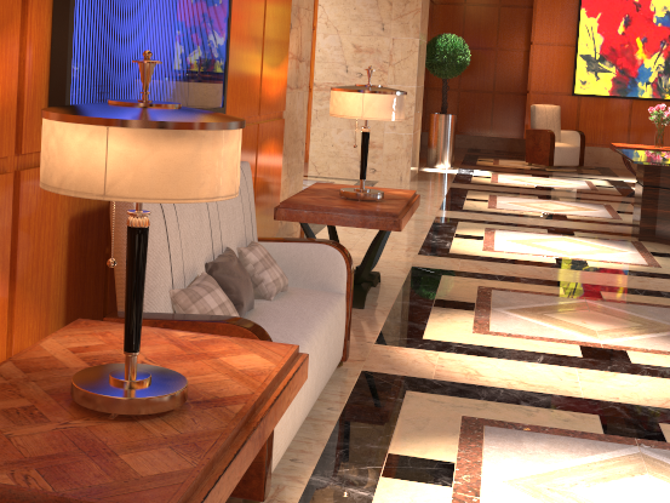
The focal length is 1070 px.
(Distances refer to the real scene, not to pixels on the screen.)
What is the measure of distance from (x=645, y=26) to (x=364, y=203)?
12374 millimetres

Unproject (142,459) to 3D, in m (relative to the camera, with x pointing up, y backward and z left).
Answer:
(-0.41, -2.16, 0.38)

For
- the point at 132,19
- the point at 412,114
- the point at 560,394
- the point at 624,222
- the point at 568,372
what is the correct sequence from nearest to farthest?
the point at 132,19, the point at 560,394, the point at 568,372, the point at 624,222, the point at 412,114

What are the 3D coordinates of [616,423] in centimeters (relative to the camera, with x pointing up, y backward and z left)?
(-70, -465, -115)

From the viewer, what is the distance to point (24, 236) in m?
3.18

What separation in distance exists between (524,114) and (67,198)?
17.3 metres

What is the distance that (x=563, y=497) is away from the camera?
381 cm

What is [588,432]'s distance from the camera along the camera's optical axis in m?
4.52

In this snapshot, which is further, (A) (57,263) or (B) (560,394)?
(B) (560,394)

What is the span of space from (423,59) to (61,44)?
11423mm

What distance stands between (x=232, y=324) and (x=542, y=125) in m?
14.5

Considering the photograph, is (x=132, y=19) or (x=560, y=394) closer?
(x=132, y=19)

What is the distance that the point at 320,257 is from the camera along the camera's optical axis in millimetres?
4987

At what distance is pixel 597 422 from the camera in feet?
15.3

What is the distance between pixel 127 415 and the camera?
241cm

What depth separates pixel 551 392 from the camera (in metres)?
5.02

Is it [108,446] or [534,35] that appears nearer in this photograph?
[108,446]

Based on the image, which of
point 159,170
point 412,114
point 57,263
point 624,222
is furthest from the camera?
point 412,114

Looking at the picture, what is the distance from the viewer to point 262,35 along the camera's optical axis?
6.07 metres

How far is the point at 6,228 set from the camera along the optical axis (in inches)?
120

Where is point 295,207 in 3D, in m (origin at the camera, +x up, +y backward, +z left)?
(0.25, -6.13, 0.23)

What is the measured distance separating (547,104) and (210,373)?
15.7 m

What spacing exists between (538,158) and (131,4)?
13.8 meters
